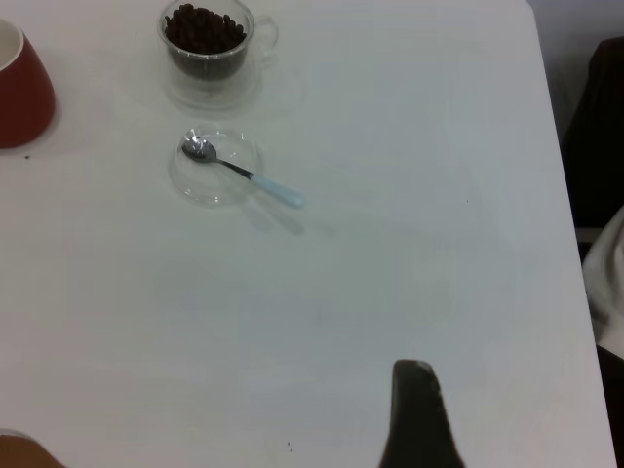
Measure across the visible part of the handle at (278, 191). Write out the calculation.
Real size ~ 5.5 cm
Edge pixels: (251, 177), (303, 204)
Size in the image = sqrt((303 - 251)**2 + (204 - 177)**2) = 59 px
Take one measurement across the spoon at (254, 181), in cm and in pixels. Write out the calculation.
Real size ~ 12.5 cm
Edge pixels: (184, 141), (298, 207)
Size in the image = sqrt((298 - 184)**2 + (207 - 141)**2) = 132 px
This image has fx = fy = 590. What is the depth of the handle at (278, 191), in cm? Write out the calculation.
Depth = focal length * real size / size in the image = 590 * 5.5 / 59 = 55.0 cm
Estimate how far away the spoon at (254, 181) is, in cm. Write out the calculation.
Depth = focal length * real size / size in the image = 590 * 12.5 / 132 = 55.9 cm
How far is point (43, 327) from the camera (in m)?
0.47
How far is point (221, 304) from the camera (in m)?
0.49
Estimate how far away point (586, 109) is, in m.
0.90
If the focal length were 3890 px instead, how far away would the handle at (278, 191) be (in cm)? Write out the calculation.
Depth = focal length * real size / size in the image = 3890 * 5.5 / 59 = 362.6 cm
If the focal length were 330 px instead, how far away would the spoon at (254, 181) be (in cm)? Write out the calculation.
Depth = focal length * real size / size in the image = 330 * 12.5 / 132 = 31.2 cm
